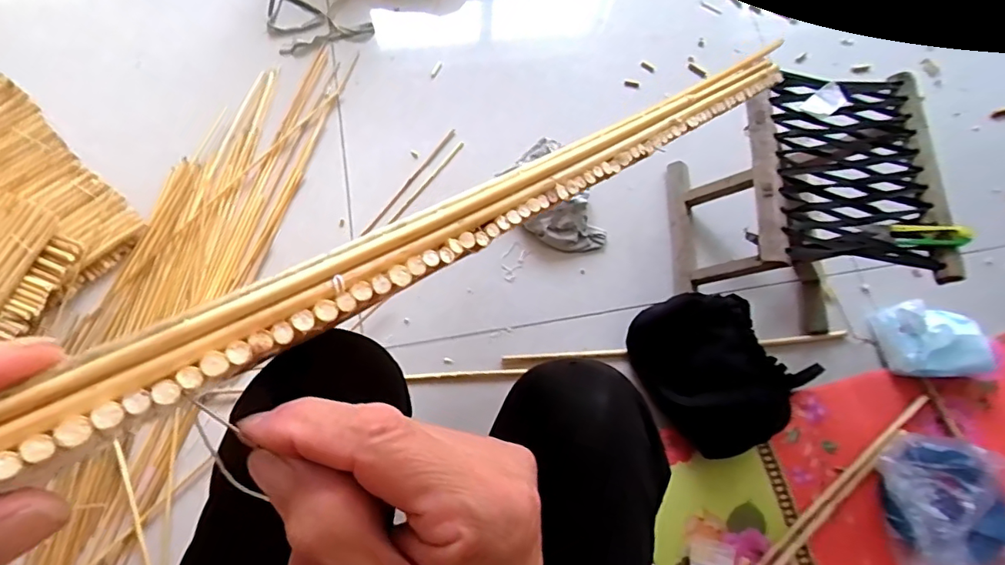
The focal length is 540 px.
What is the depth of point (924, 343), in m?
0.77
